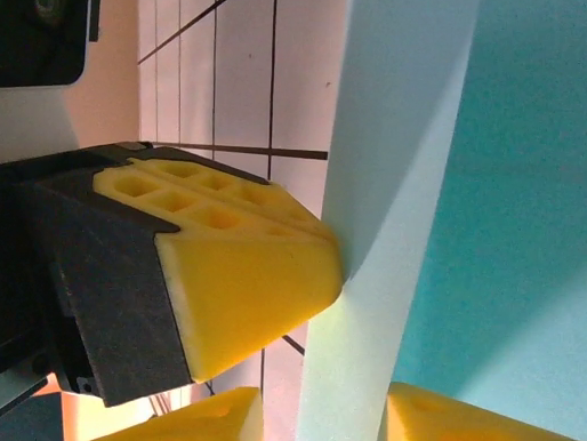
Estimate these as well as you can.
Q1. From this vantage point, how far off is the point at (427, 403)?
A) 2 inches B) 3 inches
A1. B)

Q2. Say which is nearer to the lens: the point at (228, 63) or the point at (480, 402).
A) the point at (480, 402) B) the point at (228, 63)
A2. A)

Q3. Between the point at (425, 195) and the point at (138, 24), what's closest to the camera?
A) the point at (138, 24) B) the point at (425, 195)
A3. B)

